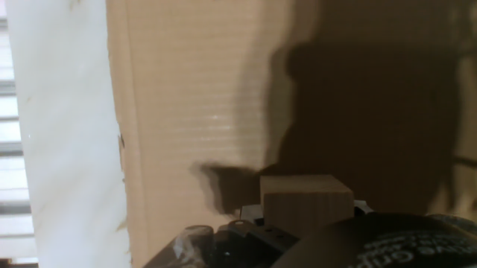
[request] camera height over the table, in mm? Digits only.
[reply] 246
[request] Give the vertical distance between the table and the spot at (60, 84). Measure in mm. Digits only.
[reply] 0
